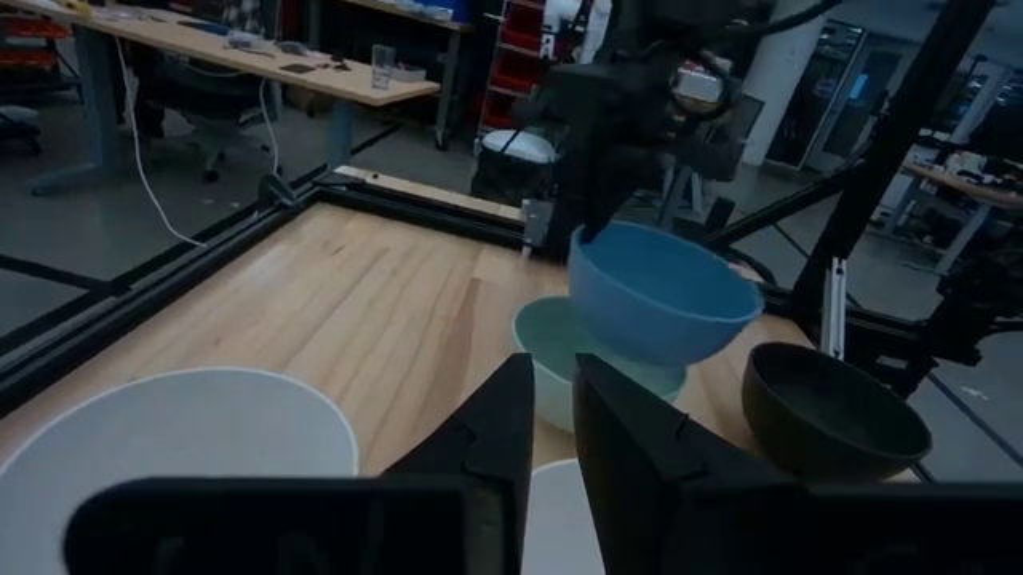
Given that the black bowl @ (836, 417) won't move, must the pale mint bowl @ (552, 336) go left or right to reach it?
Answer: right
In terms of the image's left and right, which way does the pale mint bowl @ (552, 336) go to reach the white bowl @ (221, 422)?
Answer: left
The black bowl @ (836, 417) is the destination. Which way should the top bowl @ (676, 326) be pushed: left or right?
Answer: right
